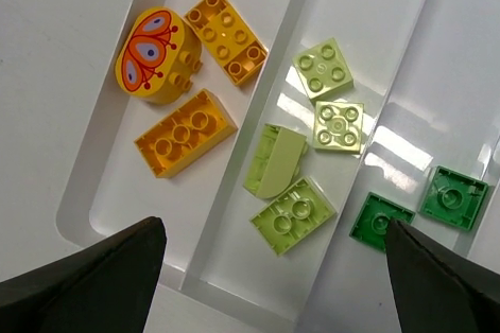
Horizontally in the image, the square green lego at (321, 65) is, relative to the tray at (448, 49), to the left.
The position of the dark green lego at (378, 210), relative to the tray at (448, 49) in the camera's left/right, up/down and forward/back directions, is 5.0 cm left, 10.8 cm down and 1.0 cm back.
Sliding the square green lego at (321, 65) over to the dark green lego at (378, 210) would move it in the image in this vertical direction: down.
